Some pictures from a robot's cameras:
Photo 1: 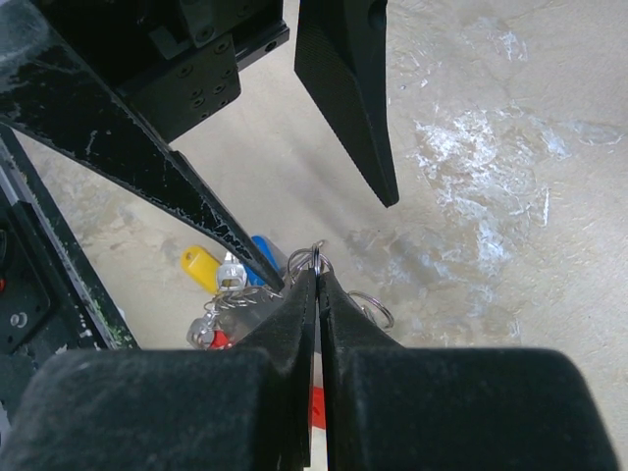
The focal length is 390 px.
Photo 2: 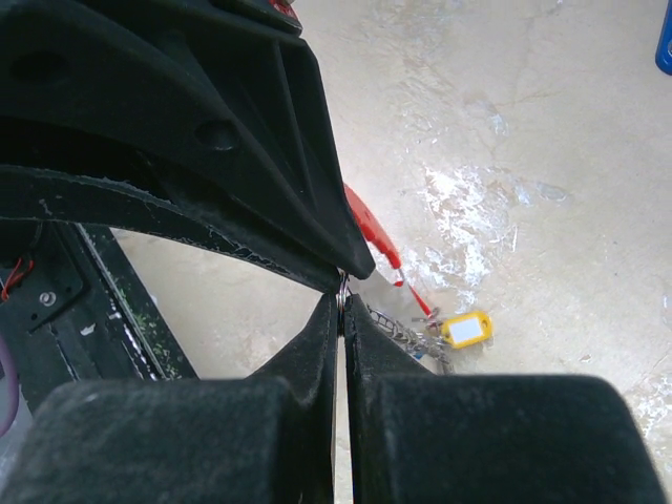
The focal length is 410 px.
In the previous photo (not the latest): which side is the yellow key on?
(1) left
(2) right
1

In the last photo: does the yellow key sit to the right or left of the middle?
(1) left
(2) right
2

